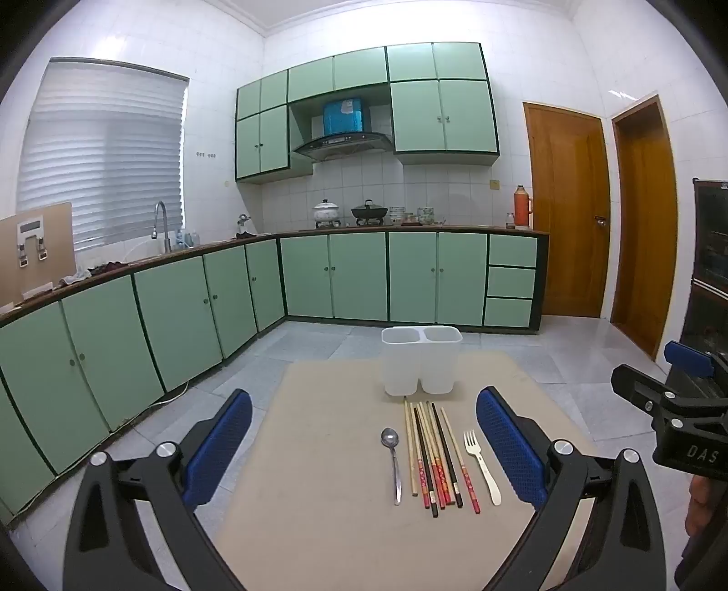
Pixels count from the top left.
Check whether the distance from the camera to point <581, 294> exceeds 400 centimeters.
no
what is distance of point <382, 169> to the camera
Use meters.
2.314 meters
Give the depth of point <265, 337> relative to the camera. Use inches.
83.5 inches
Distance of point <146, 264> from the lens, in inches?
42.6 inches
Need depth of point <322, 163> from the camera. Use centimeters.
244.1 centimeters
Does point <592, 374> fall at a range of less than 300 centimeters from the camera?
yes
